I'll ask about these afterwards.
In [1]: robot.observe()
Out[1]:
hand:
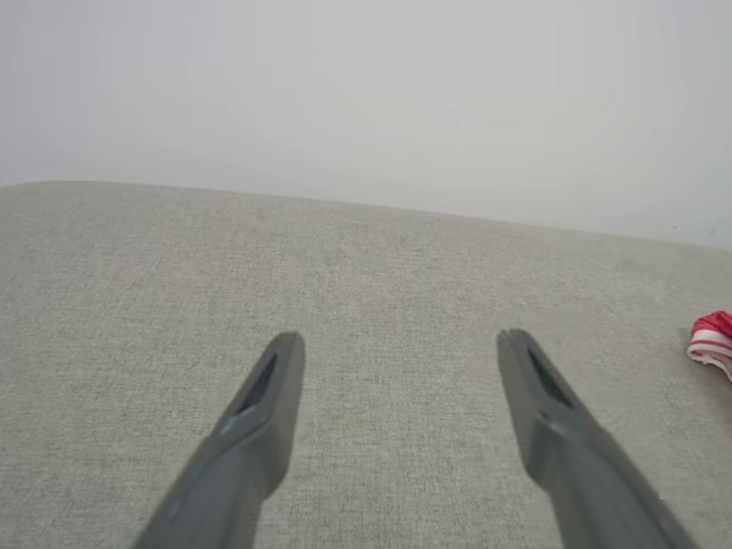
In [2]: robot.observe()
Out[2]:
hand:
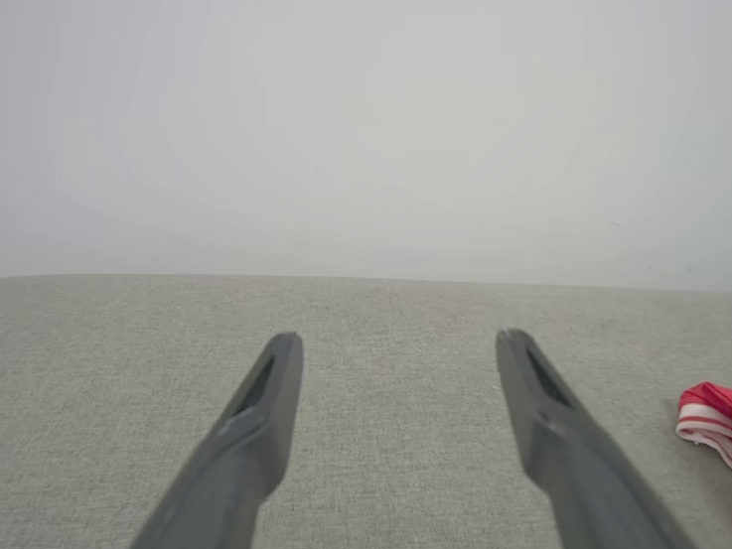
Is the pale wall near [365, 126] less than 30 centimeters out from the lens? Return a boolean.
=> false
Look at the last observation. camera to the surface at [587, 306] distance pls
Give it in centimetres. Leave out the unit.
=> 42.8
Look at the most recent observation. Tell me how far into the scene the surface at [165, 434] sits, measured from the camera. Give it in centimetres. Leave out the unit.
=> 27.6
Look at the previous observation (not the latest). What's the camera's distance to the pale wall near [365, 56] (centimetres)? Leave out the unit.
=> 56.8
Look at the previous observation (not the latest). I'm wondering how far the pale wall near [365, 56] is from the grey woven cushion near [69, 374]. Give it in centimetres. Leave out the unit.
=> 46.2
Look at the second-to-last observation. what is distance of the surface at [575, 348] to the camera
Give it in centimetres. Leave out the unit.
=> 30.2
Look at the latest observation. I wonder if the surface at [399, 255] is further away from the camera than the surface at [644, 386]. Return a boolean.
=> true
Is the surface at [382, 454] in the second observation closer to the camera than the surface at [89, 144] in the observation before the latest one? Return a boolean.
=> true
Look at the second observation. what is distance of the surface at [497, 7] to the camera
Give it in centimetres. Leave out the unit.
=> 50.7
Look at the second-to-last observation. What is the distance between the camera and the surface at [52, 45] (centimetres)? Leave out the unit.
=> 54.2
